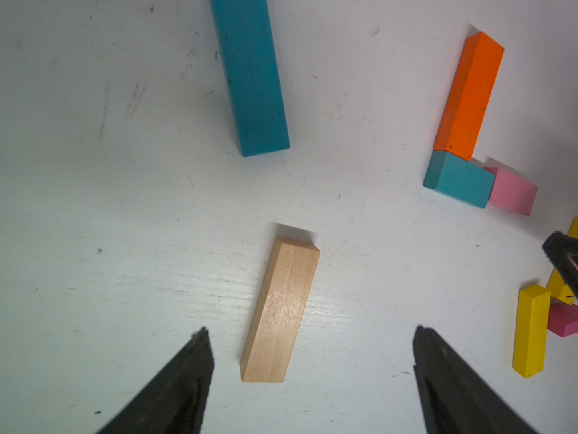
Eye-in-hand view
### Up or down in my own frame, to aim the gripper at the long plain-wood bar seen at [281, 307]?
Down

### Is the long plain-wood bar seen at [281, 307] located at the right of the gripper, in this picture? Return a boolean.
False

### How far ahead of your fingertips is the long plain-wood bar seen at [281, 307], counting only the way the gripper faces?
6.2 centimeters

